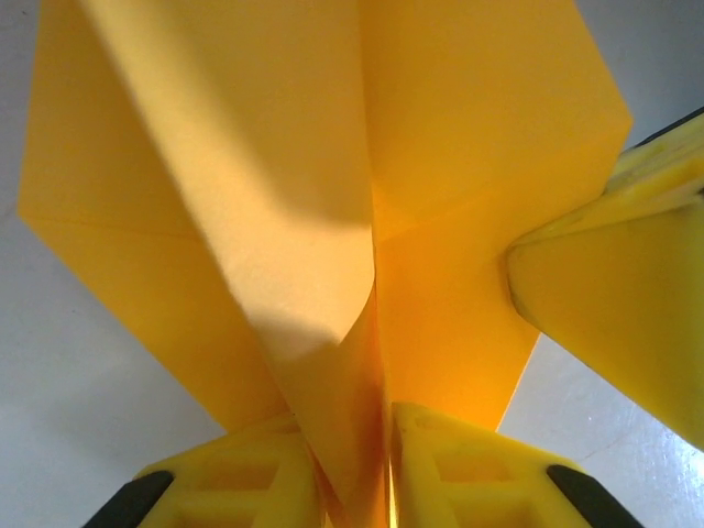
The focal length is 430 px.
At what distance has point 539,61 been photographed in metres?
0.09

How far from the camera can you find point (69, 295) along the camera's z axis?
3.32 inches

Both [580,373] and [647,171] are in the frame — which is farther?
[580,373]

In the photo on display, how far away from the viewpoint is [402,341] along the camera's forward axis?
0.10 meters

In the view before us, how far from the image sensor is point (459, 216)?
94mm

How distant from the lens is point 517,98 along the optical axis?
0.09 metres

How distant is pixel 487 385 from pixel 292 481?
6.1 centimetres

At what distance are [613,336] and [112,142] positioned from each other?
0.308ft

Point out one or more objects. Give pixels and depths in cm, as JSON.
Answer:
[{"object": "orange paper", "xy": [439, 165], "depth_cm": 9.3}]

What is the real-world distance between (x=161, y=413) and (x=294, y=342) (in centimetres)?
4.8

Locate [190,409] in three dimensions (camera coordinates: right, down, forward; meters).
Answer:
(-0.035, 0.032, 0.094)

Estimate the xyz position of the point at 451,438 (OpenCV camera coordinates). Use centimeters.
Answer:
(1.7, 2.9, 7.2)

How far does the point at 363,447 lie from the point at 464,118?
0.07 metres

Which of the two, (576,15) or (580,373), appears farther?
(580,373)

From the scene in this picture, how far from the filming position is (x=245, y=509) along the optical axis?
0.188ft

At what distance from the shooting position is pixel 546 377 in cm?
11.2

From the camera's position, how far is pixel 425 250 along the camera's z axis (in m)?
0.10
